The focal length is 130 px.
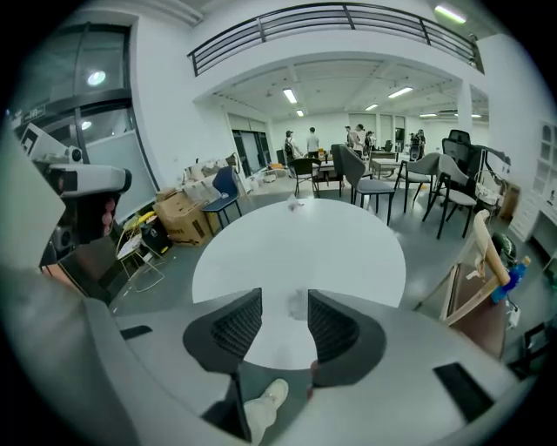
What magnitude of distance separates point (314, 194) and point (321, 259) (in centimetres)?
221.6

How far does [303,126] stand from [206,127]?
4.395 metres

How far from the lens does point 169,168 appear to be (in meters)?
1.700

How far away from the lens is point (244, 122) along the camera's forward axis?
415.2 cm

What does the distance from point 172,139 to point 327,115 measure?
5.792m

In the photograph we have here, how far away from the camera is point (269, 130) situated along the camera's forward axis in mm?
5323

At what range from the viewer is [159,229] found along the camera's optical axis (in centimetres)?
154.5

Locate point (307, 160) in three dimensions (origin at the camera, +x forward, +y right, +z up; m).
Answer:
(1.749, 0.382, 0.873)

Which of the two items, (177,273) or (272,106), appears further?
(272,106)

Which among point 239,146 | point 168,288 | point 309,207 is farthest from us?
point 239,146

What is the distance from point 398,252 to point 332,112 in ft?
21.824

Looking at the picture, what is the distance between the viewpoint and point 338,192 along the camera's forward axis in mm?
2212

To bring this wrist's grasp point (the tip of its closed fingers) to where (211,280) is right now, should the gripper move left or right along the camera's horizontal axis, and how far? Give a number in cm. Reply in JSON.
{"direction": "left", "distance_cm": 15.5}

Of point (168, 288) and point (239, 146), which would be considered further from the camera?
point (239, 146)

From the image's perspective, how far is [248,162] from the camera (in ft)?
15.405

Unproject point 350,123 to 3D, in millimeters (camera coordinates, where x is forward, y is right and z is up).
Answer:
(4482, 2985, 4255)

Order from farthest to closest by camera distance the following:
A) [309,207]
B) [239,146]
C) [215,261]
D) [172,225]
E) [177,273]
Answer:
[239,146]
[172,225]
[177,273]
[309,207]
[215,261]

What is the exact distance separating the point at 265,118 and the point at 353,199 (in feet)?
19.048

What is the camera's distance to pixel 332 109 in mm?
4384

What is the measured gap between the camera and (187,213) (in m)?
1.402

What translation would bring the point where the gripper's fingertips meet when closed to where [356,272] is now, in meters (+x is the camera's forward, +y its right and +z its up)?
(0.128, 0.159, -0.047)

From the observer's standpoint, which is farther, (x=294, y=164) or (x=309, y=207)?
(x=294, y=164)

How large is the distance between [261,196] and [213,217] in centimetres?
139.0

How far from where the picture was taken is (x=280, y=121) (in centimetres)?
514.7

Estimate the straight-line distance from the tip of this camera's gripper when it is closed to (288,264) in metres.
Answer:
0.186

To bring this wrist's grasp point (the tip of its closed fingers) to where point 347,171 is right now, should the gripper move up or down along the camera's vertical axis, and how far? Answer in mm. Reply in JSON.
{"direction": "up", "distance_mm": 576}

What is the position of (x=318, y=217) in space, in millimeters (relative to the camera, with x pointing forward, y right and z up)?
(412, 120, 16)
